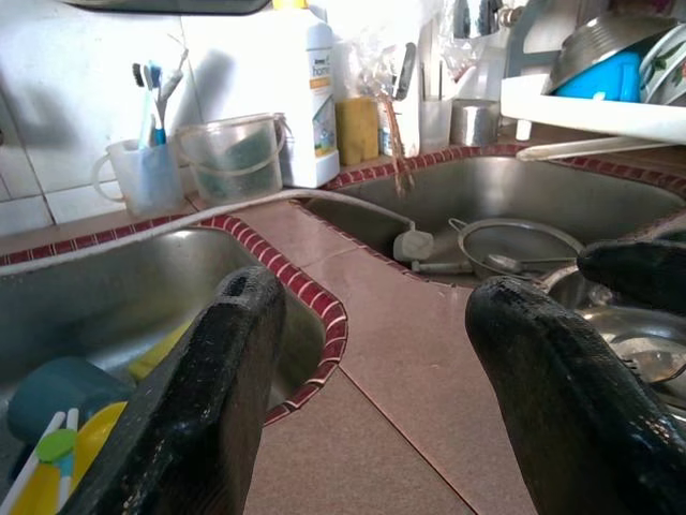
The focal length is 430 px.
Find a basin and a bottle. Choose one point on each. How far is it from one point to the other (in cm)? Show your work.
Basin: pixel (101, 308), depth ≈ 46.7 cm
Bottle: pixel (303, 42), depth ≈ 47.8 cm
Difference across the image ≈ 36.7 cm
Depth difference = 47.8 - 46.7 = 1.1 cm
Distance = √(difference across the image² + depth difference²) = √(36.7² + 1.1²) = 36.7 cm
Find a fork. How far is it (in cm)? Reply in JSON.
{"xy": [654, 365], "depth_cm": 24.2}
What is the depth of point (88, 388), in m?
0.38
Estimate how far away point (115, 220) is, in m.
0.50
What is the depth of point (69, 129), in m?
0.47
